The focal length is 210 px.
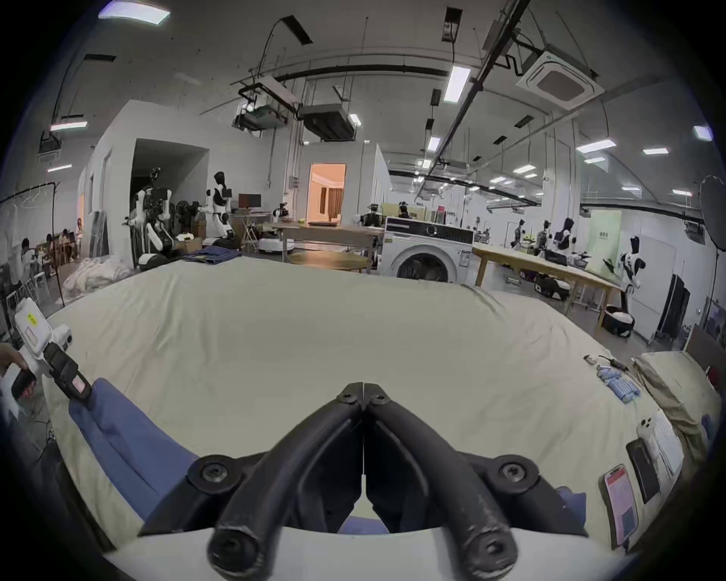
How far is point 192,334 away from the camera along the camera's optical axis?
368mm

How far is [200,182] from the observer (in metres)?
3.559

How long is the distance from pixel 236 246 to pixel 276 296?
3459 millimetres

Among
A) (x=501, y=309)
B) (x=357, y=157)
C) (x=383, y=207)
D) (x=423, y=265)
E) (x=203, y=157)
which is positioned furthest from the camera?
(x=383, y=207)

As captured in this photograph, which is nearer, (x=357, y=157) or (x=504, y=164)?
(x=357, y=157)

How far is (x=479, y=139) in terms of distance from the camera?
6518mm

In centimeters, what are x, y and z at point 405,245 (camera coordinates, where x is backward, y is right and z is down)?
(-132.9, 27.3, -28.8)

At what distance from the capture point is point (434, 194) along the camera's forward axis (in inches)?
286.14

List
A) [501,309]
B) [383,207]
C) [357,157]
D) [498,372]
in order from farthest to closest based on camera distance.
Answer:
[383,207]
[357,157]
[501,309]
[498,372]

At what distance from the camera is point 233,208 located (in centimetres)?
446.0

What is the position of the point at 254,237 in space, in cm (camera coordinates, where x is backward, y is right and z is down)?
(-410.2, -229.1, -112.9)

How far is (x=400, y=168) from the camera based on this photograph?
7791mm

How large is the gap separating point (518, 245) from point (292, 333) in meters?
6.717

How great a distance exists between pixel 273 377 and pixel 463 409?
308mm

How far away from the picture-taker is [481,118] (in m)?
5.254

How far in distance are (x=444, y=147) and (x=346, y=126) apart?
11.288ft

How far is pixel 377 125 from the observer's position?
6.884 meters

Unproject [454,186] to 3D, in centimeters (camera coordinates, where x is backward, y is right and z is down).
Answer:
(-692.7, 339.1, -387.2)

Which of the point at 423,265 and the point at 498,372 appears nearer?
the point at 498,372

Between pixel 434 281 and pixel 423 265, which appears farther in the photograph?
pixel 423 265

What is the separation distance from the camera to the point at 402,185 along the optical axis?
7.706 metres

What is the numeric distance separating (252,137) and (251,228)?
2970mm

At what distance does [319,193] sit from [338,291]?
22.066 feet
